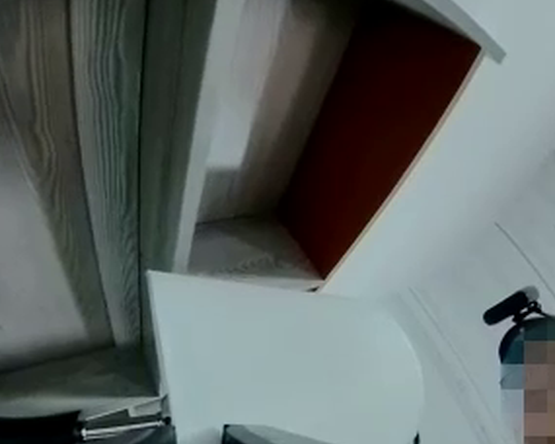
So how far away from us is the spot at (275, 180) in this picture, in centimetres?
The range from the camera to the spot at (275, 180) is 41.1 centimetres.
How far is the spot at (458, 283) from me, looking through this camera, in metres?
The spot at (458, 283) is at a depth of 1.554 metres.
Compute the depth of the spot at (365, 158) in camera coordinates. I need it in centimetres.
Along the camera's viewing axis, the spot at (365, 158) is 32.5 centimetres out.
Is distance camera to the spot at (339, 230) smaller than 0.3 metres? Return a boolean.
false
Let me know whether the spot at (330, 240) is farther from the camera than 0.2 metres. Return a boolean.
true
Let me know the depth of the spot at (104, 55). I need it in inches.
From the viewpoint of this photo, the spot at (104, 55) is 7.3 inches away.
